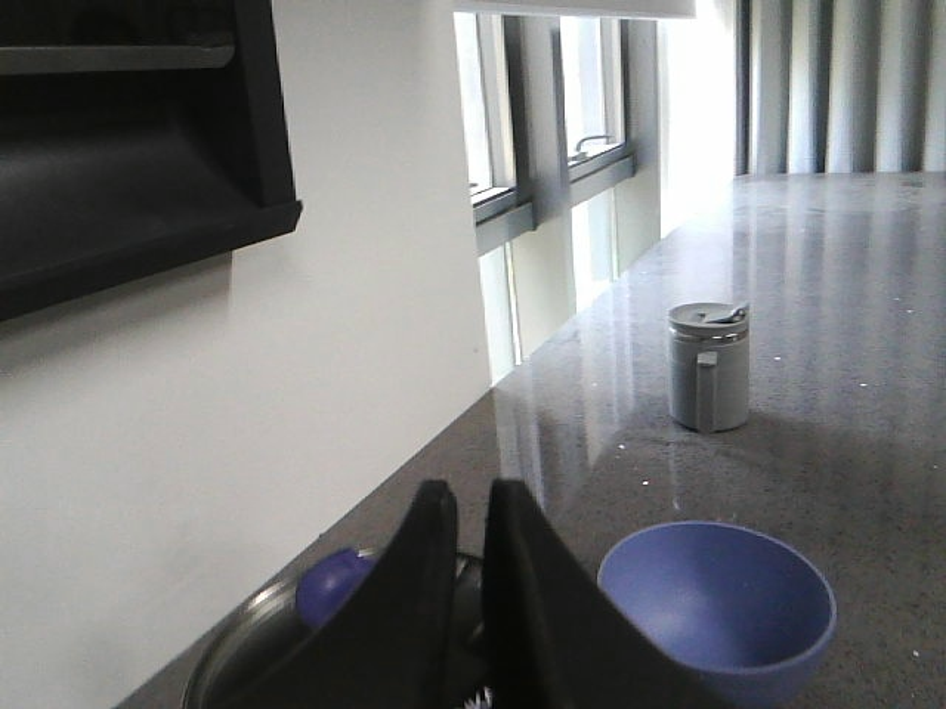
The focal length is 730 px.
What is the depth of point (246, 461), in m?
0.578
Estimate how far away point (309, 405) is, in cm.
63.6
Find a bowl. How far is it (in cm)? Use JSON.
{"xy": [725, 597], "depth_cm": 52.7}
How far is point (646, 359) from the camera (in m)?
0.981
